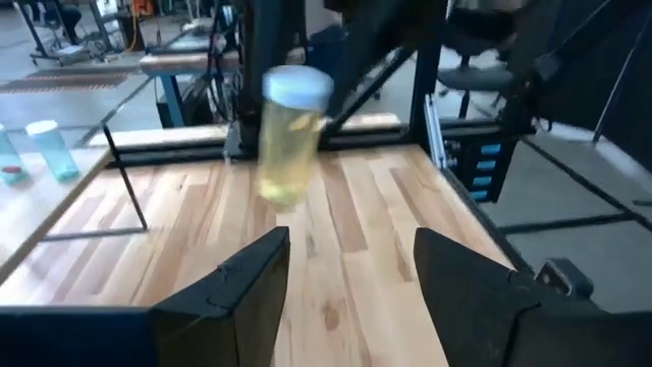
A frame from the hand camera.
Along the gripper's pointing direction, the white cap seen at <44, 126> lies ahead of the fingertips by 0.25 meters.
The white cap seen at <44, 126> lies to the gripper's left.
